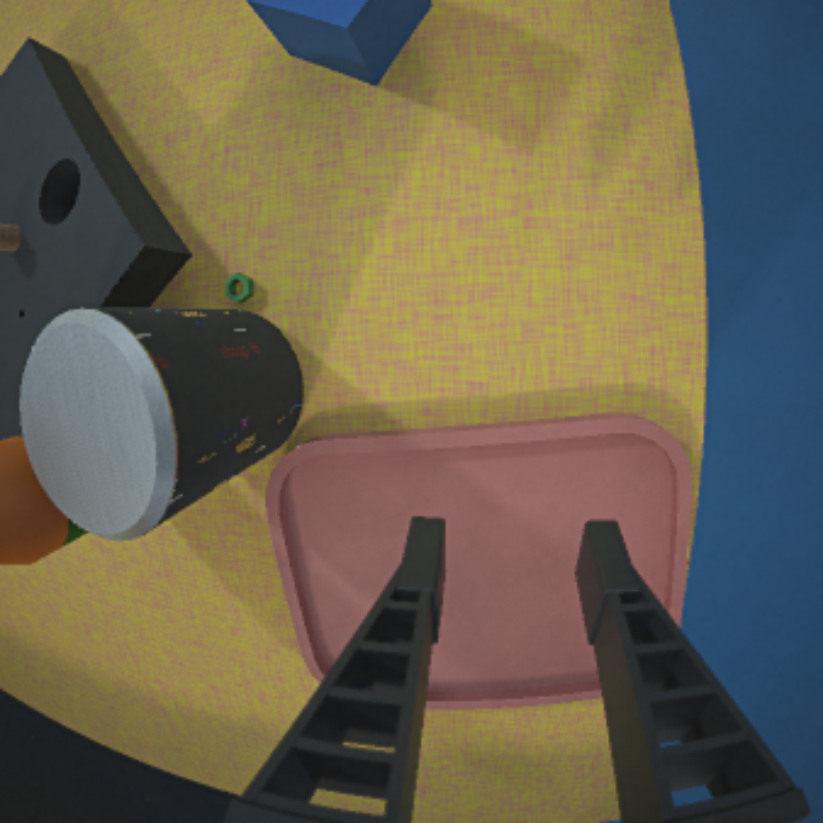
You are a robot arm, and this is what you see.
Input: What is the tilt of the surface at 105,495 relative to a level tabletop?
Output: 0°.
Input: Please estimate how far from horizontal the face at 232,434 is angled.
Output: 90°.
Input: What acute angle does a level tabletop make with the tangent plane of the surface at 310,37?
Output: 90°.
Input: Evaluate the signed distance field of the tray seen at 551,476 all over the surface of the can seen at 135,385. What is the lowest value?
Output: 0.5cm.
